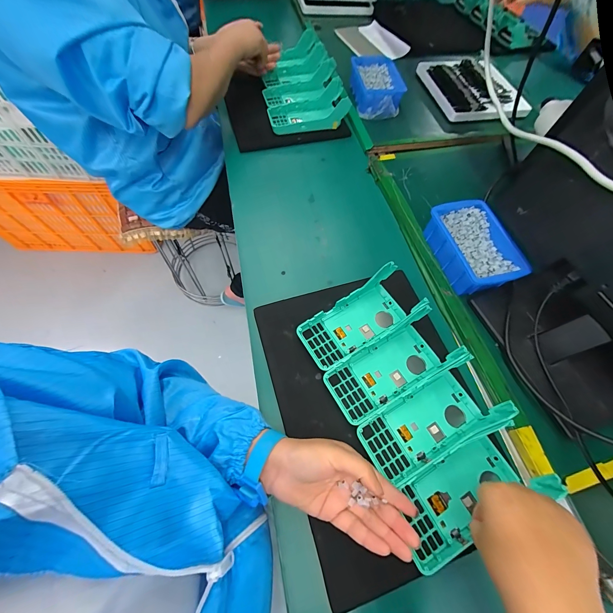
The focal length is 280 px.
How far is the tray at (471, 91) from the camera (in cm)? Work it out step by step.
Endpoints: (417, 65), (531, 109)
Actual span ≈ 30.2 cm
Span in pixels = √((531 − 417)² + (109 − 65)²) = 122 px
Depth = focal length × actual span ÷ span in pixels = 280 × 30.2 ÷ 122 = 69.3 cm
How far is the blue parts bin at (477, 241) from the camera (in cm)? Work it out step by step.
Endpoints: (450, 202), (496, 285)
Actual span ≈ 15.2 cm
Span in pixels = √((496 − 450)² + (285 − 202)²) = 95 px
Depth = focal length × actual span ÷ span in pixels = 280 × 15.2 ÷ 95 = 44.8 cm
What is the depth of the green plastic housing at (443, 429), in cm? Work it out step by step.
Endpoints: (382, 474), (510, 401)
Actual span ≈ 17.4 cm
Span in pixels = √((510 − 382)² + (474 − 401)²) = 147 px
Depth = focal length × actual span ÷ span in pixels = 280 × 17.4 ÷ 147 = 33.1 cm
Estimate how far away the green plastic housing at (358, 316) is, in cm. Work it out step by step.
Endpoints: (298, 337), (397, 267)
Actual span ≈ 16.8 cm
Span in pixels = √((397 − 298)² + (337 − 267)²) = 121 px
Depth = focal length × actual span ÷ span in pixels = 280 × 16.8 ÷ 121 = 38.9 cm
